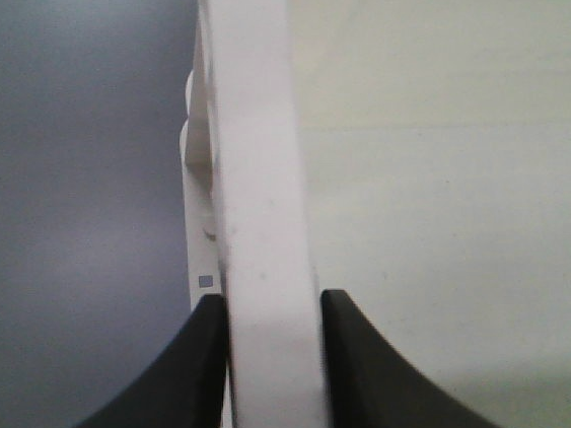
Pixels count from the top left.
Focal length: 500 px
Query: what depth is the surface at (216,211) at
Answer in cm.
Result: 10.6 cm or so.
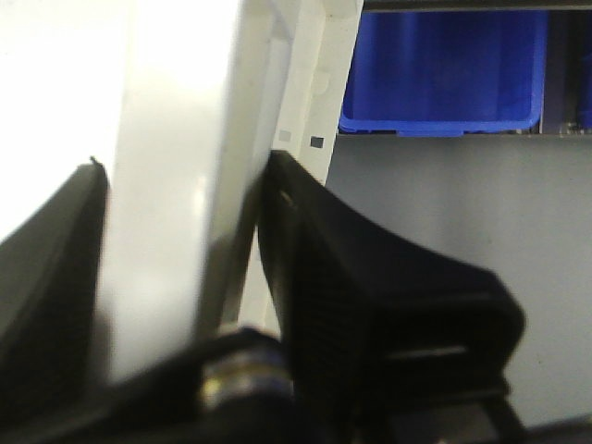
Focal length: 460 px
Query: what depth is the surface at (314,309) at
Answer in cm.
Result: 8.3 cm or so.
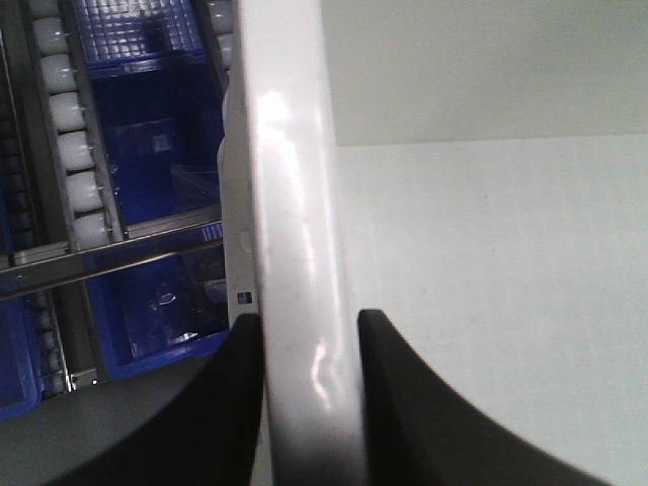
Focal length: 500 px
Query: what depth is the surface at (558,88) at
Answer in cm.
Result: 29.1 cm or so.
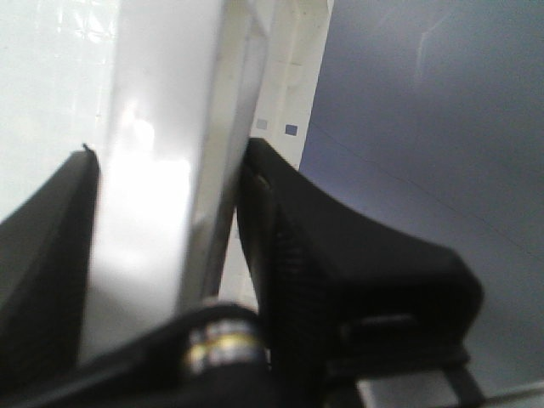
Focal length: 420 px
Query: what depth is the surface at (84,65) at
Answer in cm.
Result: 27.2 cm or so.
